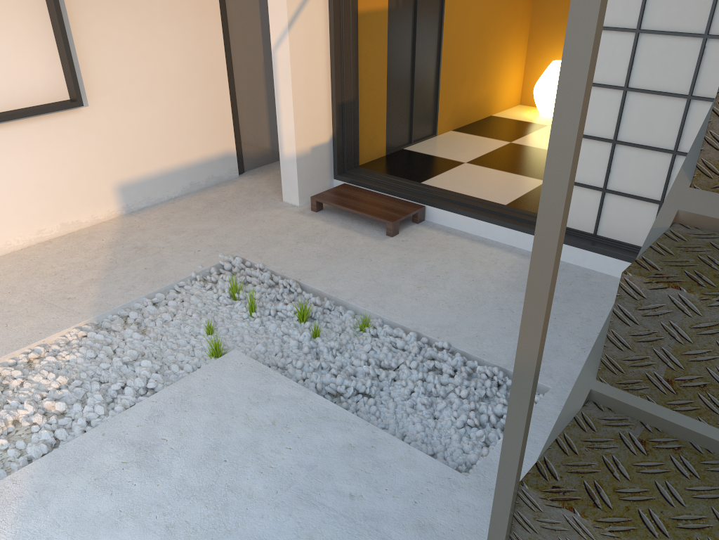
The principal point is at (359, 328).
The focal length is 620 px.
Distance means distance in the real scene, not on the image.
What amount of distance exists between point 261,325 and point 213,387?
605 mm

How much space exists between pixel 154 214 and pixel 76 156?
0.60m

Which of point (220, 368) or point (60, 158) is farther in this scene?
point (60, 158)

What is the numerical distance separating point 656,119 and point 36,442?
10.3 ft

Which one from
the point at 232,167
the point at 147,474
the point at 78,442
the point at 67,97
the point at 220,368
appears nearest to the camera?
the point at 147,474

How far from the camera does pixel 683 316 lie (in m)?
0.83

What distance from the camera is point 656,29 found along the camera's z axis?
2.88m

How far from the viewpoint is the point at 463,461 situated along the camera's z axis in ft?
7.34

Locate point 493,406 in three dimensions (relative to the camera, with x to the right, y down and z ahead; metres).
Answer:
(0.54, 0.31, 2.48)

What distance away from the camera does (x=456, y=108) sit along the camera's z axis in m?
5.41

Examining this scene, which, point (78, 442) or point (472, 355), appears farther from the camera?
point (472, 355)

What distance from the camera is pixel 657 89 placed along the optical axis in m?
2.99

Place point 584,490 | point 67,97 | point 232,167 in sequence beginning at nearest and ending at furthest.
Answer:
point 584,490 → point 67,97 → point 232,167

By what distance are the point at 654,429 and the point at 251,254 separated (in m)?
3.03

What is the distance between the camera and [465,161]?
15.5 ft

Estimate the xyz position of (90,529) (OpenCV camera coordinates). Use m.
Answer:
(-0.83, 0.62, 1.90)

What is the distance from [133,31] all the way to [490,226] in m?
2.51

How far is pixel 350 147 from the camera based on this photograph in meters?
4.44

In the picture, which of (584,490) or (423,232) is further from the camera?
(423,232)

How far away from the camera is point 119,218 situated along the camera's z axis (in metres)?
4.16

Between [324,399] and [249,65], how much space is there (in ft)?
10.6

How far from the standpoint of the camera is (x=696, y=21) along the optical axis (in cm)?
277

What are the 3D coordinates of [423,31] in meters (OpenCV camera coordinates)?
(0.49, -2.26, 4.74)
